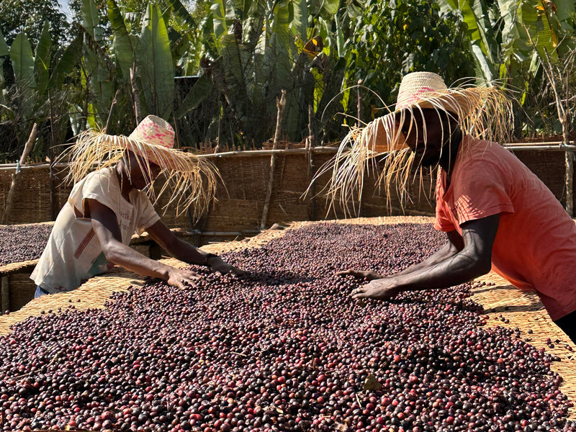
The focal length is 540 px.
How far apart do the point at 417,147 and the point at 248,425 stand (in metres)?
1.26

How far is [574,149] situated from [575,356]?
4778 mm

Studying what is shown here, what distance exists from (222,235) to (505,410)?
18.7ft

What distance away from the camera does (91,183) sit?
2977 millimetres

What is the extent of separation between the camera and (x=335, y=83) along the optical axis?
10562 mm

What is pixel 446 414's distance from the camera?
5.04 feet

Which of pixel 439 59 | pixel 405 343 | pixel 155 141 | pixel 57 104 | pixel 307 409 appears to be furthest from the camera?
pixel 57 104

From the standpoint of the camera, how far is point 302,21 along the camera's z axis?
9.45 m

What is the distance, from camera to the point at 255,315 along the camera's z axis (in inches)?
94.5

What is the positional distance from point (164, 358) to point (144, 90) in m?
8.35

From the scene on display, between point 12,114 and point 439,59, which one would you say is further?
point 12,114

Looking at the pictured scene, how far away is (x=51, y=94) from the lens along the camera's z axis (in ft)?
35.6

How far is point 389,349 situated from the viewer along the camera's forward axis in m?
1.92

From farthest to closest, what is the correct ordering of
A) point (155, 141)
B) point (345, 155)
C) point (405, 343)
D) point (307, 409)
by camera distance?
1. point (155, 141)
2. point (345, 155)
3. point (405, 343)
4. point (307, 409)

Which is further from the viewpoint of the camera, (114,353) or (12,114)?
(12,114)

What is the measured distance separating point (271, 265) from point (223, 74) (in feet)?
22.6

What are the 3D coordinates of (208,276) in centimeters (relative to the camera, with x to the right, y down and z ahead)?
(-44, 34, 301)

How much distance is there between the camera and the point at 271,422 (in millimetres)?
1548

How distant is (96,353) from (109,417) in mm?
533

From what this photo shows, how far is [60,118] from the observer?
973cm

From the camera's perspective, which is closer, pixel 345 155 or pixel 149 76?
pixel 345 155

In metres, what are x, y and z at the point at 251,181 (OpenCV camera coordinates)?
(-0.47, -0.45, 7.01)

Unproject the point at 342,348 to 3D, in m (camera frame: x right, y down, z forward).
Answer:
(0.20, 0.48, 1.98)
